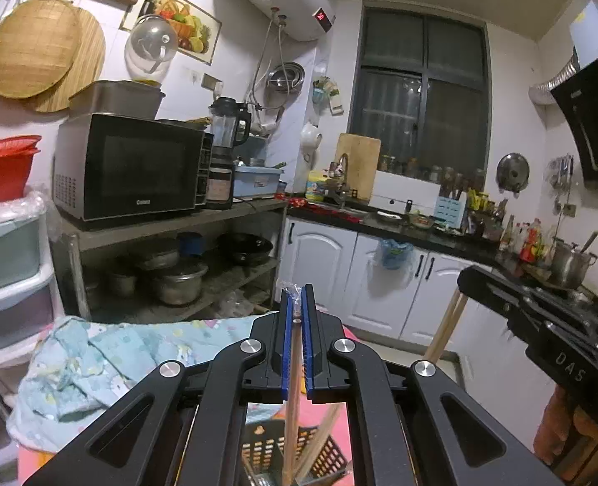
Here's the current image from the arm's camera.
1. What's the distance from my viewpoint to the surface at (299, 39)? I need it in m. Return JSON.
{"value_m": 1.40}
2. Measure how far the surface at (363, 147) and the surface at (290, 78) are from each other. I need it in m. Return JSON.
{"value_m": 0.72}
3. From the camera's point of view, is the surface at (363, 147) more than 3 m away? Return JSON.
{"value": false}
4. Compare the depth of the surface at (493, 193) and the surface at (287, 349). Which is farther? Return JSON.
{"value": "surface at (493, 193)"}
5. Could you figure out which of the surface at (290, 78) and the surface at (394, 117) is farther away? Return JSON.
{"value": "surface at (394, 117)"}
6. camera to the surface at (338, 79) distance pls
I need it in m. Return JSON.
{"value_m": 1.74}
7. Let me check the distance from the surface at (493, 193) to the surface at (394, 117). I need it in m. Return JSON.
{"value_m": 1.00}
